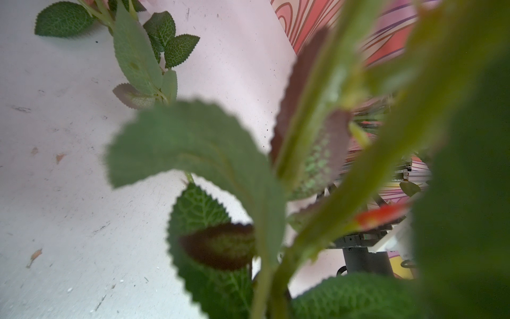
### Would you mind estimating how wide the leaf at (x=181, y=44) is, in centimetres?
3.4

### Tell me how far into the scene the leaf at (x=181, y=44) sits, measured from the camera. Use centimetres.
16.0

